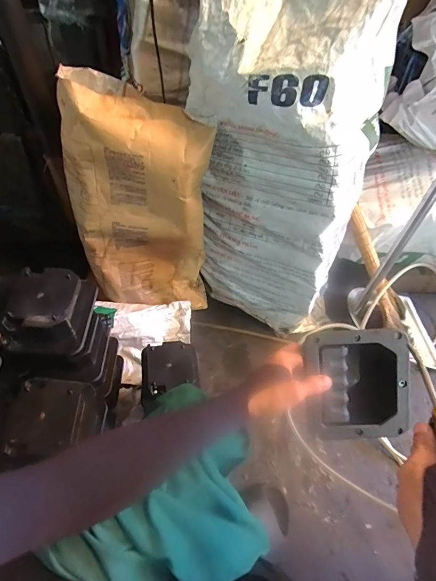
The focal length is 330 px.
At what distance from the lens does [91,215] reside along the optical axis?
80.0 centimetres

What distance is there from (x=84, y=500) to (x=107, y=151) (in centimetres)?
62.1

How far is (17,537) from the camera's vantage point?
292 mm

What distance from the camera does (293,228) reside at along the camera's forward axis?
0.766m

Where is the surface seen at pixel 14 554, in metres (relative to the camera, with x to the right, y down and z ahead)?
(-0.188, 0.243, 0.290)

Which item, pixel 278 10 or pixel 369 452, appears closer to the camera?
pixel 278 10

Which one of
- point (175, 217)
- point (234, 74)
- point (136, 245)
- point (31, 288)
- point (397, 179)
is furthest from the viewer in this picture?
point (397, 179)

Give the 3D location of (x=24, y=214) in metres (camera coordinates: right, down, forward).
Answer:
(-0.764, -0.302, 1.210)

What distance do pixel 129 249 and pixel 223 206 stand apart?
287 millimetres

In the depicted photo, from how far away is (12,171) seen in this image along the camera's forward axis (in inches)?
46.20

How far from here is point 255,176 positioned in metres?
0.720

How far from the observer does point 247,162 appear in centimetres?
71.2

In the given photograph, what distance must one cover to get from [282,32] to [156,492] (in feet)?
2.418

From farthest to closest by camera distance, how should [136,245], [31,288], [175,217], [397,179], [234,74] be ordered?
[397,179]
[136,245]
[175,217]
[234,74]
[31,288]

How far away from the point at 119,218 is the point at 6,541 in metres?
0.664

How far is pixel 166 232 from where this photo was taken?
0.830 m

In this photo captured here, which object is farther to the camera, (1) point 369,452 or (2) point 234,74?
(1) point 369,452

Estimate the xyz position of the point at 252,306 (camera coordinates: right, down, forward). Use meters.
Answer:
(0.106, 0.049, 1.055)

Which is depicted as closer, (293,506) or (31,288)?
(31,288)

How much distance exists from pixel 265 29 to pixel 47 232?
1028 millimetres

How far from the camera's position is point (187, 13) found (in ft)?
2.376

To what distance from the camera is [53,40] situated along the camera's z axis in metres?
0.929

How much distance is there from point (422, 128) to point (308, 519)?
1.012 metres
